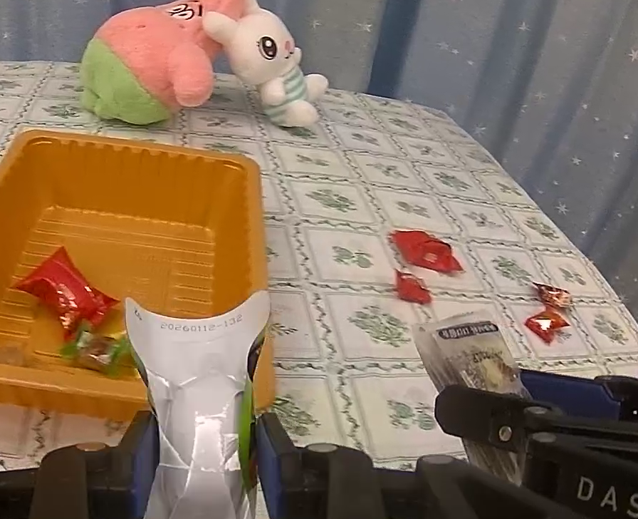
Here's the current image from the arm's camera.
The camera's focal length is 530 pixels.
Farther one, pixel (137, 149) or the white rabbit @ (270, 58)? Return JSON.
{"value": "white rabbit @ (270, 58)"}
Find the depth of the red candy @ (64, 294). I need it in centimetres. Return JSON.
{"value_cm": 32.1}
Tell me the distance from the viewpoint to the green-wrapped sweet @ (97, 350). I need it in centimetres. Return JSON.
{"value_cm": 31.2}
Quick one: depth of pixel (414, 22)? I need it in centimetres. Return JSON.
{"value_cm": 89.8}
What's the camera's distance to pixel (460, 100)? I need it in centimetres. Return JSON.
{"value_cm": 96.9}
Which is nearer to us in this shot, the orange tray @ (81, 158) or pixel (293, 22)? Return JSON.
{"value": "orange tray @ (81, 158)"}
